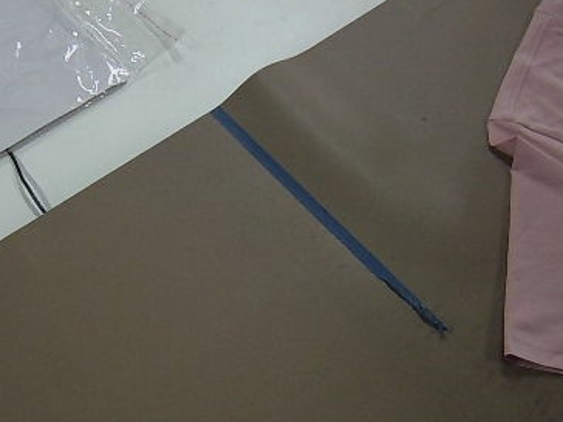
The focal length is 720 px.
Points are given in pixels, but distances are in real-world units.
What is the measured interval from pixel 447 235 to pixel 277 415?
181 millimetres

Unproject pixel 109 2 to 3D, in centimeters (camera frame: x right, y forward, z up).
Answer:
(-19.4, 81.1, 23.5)

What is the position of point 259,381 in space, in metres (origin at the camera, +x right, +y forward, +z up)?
(-0.014, 0.468, -0.112)

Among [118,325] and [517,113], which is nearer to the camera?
[118,325]

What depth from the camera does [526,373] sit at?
0.479 m

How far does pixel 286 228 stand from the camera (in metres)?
0.533

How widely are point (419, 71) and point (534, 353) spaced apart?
0.252 metres

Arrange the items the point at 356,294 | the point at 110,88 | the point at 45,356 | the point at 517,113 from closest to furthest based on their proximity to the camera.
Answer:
the point at 45,356 < the point at 356,294 < the point at 517,113 < the point at 110,88

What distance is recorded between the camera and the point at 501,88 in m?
0.608

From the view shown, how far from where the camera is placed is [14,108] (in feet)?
2.364

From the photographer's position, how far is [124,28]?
2.591ft

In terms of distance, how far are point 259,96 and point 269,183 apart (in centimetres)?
8.6

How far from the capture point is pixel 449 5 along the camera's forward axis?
2.164 ft

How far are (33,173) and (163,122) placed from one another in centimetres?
13.8

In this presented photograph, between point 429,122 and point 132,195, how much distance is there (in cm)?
24.0

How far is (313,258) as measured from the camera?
51.9cm

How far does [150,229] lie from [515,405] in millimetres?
275

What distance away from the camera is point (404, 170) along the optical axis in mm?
563

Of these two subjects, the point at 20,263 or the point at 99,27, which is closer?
the point at 20,263

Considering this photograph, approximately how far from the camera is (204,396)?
0.462 meters

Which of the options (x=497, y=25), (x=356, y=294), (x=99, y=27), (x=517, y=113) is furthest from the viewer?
(x=99, y=27)

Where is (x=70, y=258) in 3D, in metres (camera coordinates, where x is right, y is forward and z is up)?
(-0.154, 0.513, -0.035)

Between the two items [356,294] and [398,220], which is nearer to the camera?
[356,294]
